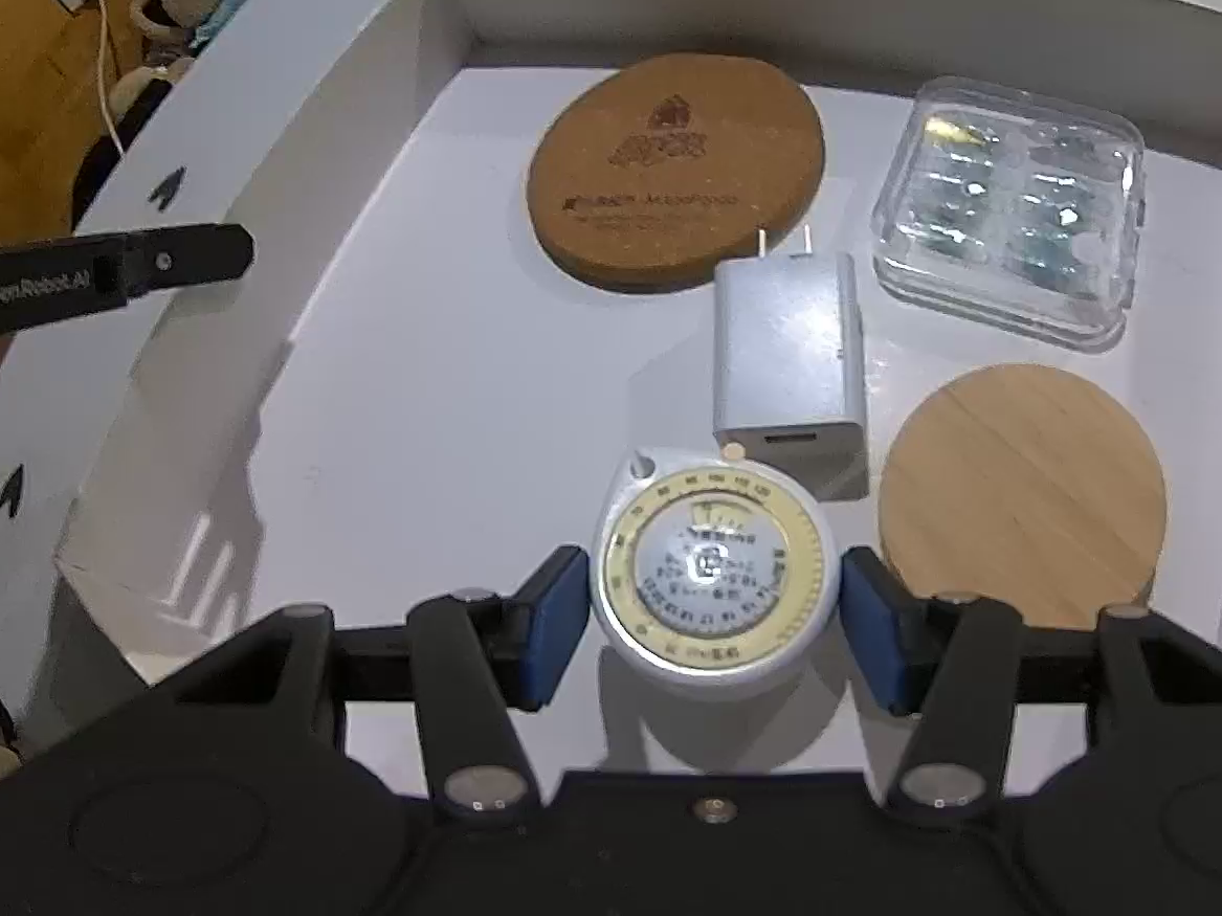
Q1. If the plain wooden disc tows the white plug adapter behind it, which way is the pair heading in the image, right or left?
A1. right

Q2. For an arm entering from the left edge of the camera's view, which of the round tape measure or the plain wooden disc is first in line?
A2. the round tape measure

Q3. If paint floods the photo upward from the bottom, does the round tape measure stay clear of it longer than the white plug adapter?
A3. no

